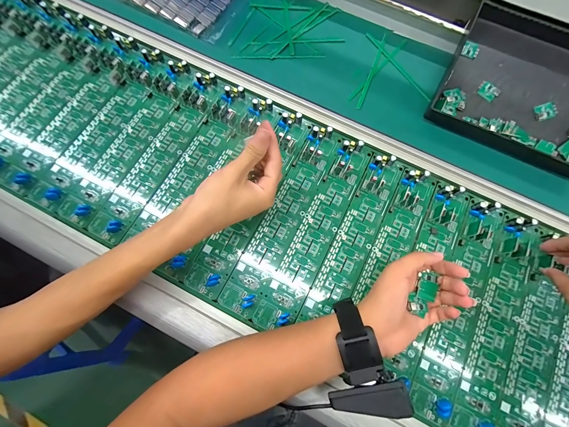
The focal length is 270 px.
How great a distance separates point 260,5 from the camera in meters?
0.450

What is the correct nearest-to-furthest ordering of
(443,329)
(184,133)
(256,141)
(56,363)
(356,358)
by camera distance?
(356,358) → (256,141) → (443,329) → (184,133) → (56,363)

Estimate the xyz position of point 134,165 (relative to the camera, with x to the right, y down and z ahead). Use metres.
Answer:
(-0.208, -0.066, 0.379)

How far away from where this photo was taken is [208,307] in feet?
1.075

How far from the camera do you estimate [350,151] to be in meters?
0.386

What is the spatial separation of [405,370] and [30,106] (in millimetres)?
622

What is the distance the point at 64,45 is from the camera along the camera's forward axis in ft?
1.356

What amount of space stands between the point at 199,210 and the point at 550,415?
0.442 m

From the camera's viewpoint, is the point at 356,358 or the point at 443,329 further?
the point at 443,329

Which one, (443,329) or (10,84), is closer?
(443,329)

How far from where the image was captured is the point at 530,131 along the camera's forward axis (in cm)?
38.2

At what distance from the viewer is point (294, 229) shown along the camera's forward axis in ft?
1.175

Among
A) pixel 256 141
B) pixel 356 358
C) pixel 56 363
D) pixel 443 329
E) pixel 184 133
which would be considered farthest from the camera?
pixel 56 363

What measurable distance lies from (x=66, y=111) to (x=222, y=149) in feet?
0.787

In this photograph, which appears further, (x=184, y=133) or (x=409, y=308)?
(x=184, y=133)

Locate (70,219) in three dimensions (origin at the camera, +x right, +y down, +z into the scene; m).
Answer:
(-0.278, 0.008, 0.355)

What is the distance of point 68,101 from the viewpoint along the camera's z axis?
405 millimetres

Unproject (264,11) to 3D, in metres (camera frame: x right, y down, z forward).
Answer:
(-0.033, -0.330, 0.448)

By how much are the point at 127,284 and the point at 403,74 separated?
1.522 ft

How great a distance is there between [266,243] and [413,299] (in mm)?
180

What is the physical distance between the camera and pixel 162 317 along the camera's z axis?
1.026ft

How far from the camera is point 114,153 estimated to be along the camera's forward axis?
0.386m

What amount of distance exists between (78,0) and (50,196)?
1.093 feet
